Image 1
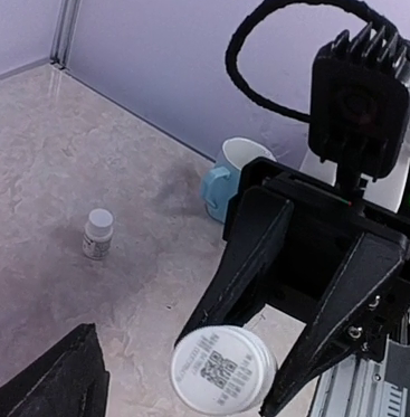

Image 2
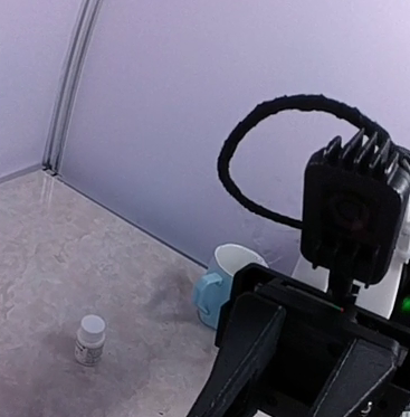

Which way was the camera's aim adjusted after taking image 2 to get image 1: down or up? Down.
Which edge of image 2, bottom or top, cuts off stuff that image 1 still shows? Bottom.
